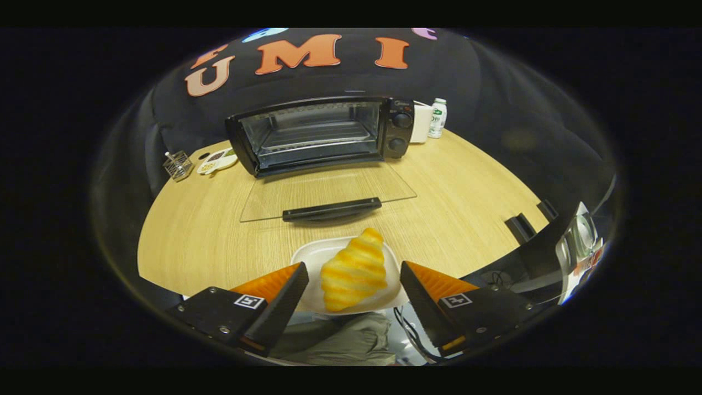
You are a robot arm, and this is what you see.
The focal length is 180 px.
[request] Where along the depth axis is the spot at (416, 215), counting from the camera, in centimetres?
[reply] 29.7 centimetres
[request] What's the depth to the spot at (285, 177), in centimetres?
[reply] 38.2 centimetres
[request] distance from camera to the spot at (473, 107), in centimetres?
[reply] 81.4 centimetres
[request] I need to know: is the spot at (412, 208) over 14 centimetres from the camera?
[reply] yes
